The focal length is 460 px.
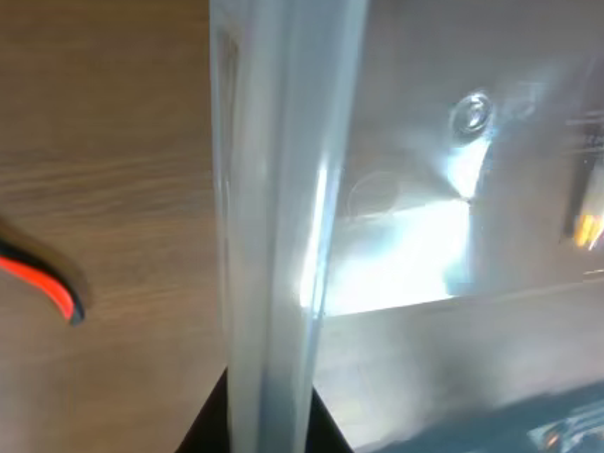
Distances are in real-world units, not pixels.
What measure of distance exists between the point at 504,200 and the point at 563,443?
16.66 inches

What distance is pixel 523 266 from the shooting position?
17.95 inches

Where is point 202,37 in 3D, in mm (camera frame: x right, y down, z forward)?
(-56, -105, 249)

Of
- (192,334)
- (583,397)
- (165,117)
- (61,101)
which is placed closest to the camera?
(61,101)

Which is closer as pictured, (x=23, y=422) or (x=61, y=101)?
(x=61, y=101)

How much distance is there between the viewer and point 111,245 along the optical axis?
0.28m

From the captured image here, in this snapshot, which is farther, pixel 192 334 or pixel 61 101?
pixel 192 334

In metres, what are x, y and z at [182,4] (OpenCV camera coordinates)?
(-0.064, -0.118, 0.238)

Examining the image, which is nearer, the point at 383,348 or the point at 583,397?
the point at 383,348

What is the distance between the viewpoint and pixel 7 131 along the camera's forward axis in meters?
0.23

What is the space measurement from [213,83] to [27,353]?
0.21 meters

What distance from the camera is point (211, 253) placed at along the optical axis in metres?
0.31

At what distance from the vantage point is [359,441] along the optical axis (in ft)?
1.56

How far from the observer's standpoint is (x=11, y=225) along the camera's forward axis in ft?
0.82

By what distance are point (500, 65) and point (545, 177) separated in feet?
0.41

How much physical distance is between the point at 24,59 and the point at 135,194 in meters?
0.09

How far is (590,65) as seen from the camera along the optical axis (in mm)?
377

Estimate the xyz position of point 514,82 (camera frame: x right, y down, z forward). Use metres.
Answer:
(0.159, -0.109, 0.354)

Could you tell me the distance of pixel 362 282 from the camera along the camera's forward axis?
0.38m

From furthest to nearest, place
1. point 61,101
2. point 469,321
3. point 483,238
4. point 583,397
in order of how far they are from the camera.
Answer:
point 583,397 → point 469,321 → point 483,238 → point 61,101

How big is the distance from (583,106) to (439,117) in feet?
0.48

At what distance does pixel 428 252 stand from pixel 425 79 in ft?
0.48

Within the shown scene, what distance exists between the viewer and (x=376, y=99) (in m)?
0.31
